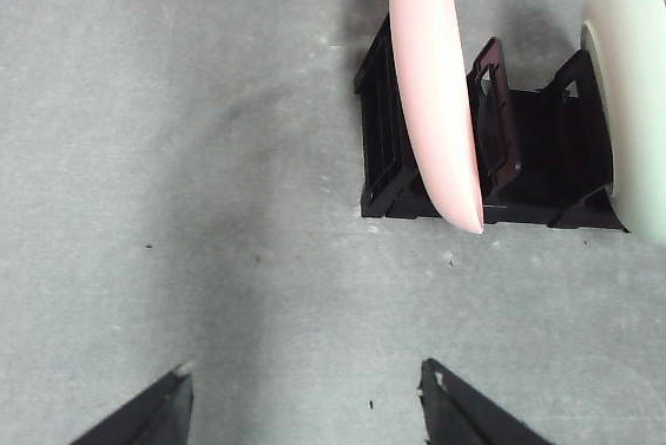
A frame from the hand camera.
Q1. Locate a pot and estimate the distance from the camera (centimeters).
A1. Not found.

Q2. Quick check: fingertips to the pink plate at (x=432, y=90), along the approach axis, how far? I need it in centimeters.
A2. 18.0

